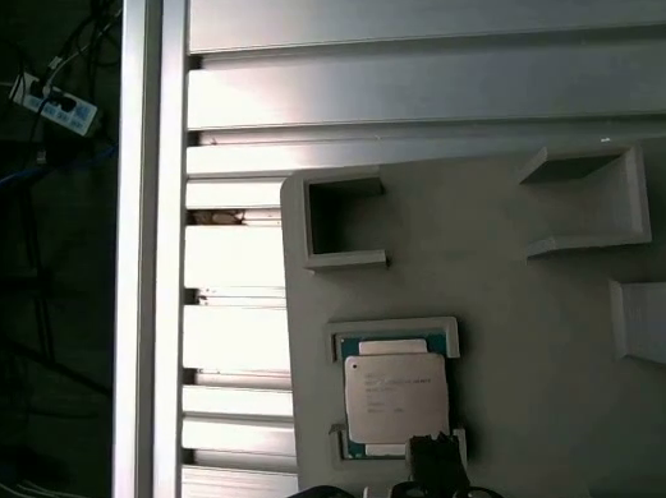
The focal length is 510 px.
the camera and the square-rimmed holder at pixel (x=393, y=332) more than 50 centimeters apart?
no
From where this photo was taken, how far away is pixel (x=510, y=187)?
around 23.0 centimeters
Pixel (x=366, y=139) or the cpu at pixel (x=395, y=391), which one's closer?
the cpu at pixel (x=395, y=391)
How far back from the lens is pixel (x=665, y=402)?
around 21.6 centimeters
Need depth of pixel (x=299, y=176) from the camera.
around 20.3 centimeters
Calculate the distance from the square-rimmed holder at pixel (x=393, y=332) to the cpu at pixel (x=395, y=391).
around 2.5 centimeters
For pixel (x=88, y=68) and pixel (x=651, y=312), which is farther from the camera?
pixel (x=88, y=68)
